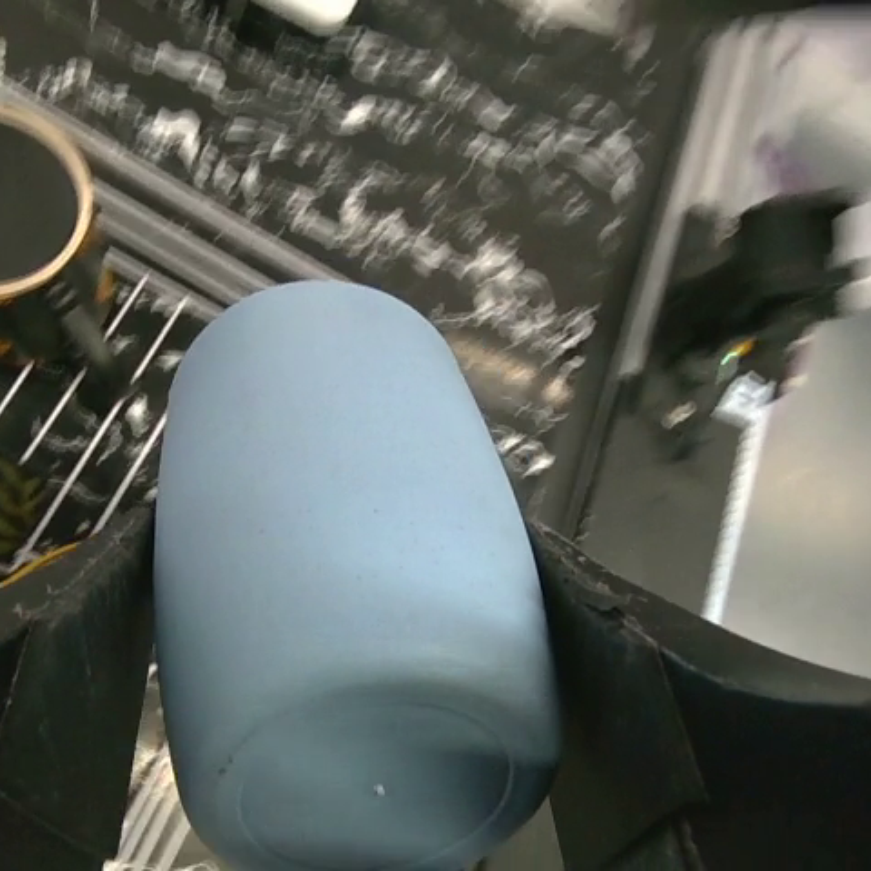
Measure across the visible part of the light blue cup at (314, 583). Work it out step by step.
Physical size ≈ 6.0 cm
Edge pixels: (157, 603), (532, 556)
Size in the image = √((532 − 157)² + (603 − 556)²) = 378 px
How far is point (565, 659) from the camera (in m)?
0.113
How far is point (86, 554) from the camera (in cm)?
11.6
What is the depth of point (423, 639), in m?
0.090
